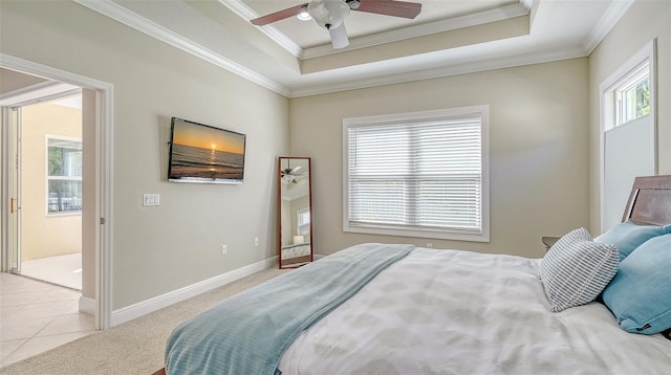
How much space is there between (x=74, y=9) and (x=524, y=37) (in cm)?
409

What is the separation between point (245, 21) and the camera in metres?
3.42

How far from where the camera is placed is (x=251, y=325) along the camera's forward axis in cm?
125

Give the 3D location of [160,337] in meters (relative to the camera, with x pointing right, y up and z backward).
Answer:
(-1.43, -1.23, -2.63)

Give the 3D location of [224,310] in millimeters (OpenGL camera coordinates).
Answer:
(-474, -528, -1379)

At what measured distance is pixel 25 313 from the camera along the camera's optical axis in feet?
10.2

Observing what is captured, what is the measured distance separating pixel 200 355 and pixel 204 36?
3.10 m

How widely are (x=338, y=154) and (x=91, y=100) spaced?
3.02m

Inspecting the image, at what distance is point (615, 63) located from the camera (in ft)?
9.48

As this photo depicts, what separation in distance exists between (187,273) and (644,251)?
372 centimetres

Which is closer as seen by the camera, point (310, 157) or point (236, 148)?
point (236, 148)

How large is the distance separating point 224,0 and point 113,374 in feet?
10.5

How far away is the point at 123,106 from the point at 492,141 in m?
4.02

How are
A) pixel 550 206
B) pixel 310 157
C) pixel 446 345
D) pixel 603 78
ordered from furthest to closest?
pixel 310 157, pixel 550 206, pixel 603 78, pixel 446 345

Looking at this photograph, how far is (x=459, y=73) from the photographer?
4.12 m

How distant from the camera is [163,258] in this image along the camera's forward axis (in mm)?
3268

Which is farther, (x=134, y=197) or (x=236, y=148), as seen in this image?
(x=236, y=148)

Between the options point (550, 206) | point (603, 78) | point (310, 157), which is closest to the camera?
point (603, 78)

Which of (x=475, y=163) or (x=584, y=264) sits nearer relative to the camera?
(x=584, y=264)

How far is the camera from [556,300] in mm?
1460

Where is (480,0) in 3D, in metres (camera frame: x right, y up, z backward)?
(1.44, 1.85, -3.18)

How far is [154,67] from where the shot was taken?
316 cm

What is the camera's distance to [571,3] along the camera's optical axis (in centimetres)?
271
